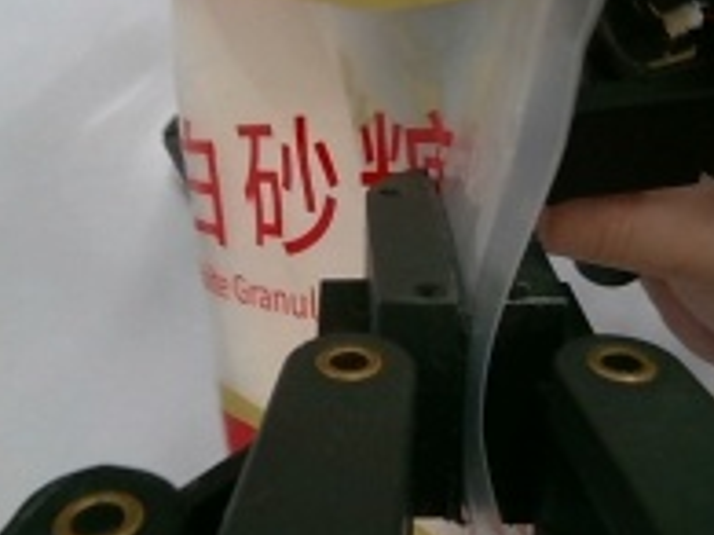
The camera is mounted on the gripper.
### Work out how far pixel x=173, y=507 is from the camera's viewpoint. Use inches.
2.4 inches

### Work out whether pixel x=602, y=181 or pixel x=56, y=34 is the more distant one.
pixel x=56, y=34

### Estimate, in the real 3D scene, the distance from pixel x=536, y=291 to pixel x=712, y=137. Use inches.
3.6 inches

### Could you figure out which of pixel x=536, y=291 and pixel x=712, y=137 is farther away?
pixel x=712, y=137

### How far does pixel x=463, y=313 sit from pixel x=173, y=507 in inches?
1.5 inches

